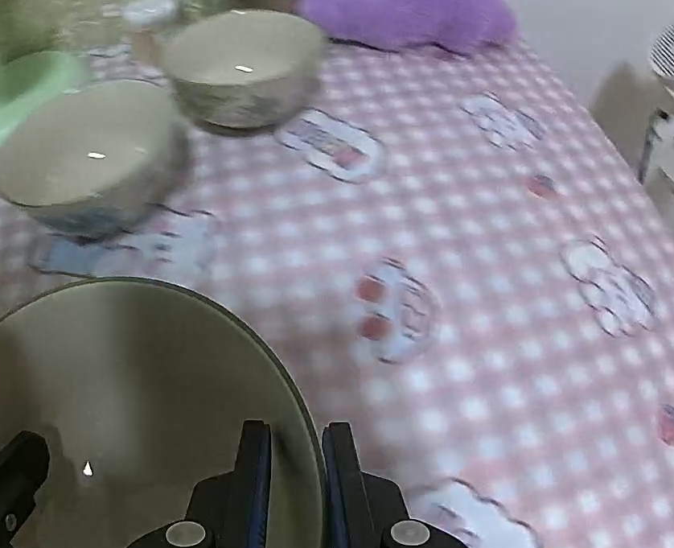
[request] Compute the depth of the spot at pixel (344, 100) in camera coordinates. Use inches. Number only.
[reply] 16.1
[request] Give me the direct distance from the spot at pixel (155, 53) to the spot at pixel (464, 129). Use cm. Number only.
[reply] 28.5
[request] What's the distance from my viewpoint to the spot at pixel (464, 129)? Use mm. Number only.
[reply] 392
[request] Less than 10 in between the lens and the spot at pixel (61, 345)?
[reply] yes
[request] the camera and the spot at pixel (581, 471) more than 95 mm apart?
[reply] yes
